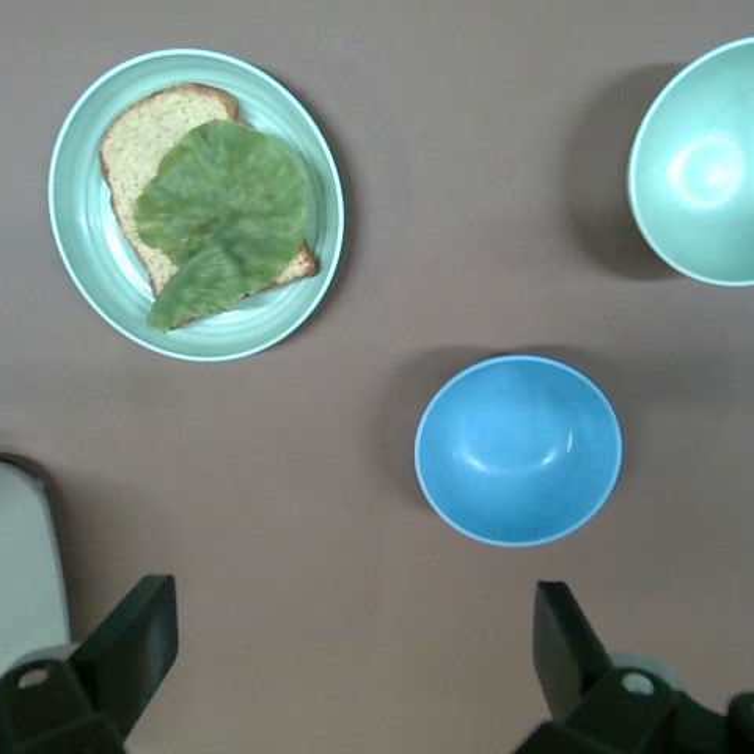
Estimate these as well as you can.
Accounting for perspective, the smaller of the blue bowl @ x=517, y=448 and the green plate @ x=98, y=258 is the blue bowl.
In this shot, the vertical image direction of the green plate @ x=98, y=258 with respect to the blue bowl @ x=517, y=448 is up.
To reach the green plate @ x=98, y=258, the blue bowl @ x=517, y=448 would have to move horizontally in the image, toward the left.
